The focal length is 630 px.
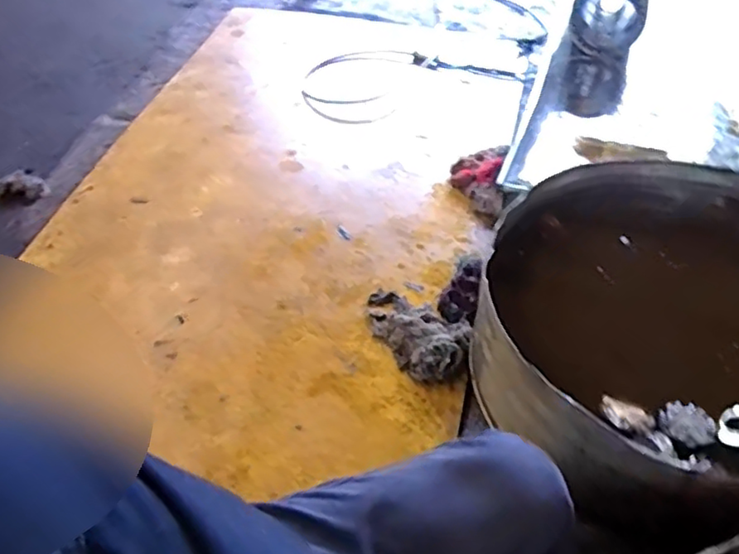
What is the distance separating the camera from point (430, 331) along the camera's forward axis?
110.7cm

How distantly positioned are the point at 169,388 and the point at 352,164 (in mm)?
657

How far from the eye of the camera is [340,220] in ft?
4.417

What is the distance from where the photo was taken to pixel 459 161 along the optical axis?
4.560 ft

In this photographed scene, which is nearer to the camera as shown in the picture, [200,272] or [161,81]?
[200,272]

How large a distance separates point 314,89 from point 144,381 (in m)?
0.877

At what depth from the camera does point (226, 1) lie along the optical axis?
1964 mm

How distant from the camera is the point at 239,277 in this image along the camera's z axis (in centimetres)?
125.5

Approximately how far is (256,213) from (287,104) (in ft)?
1.157

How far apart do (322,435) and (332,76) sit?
101.4 cm

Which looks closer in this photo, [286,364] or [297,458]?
[297,458]

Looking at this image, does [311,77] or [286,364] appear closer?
[286,364]

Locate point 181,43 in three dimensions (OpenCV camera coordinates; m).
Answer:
(-0.527, -0.657, 1.781)

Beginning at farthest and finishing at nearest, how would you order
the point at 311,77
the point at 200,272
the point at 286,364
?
the point at 311,77
the point at 200,272
the point at 286,364

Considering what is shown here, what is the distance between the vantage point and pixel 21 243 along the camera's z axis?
55.15 inches

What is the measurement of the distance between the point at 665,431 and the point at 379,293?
60.1 centimetres

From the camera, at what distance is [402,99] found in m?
1.604

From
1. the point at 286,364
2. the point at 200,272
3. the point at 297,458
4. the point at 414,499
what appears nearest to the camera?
the point at 414,499

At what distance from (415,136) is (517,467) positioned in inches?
42.72

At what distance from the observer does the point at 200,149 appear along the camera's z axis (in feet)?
4.905

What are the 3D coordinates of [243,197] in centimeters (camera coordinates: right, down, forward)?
(-28.2, -17.8, 141.5)

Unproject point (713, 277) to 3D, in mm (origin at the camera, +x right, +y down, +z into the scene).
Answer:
(505, 1, 914)

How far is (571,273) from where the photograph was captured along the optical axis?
0.936 meters
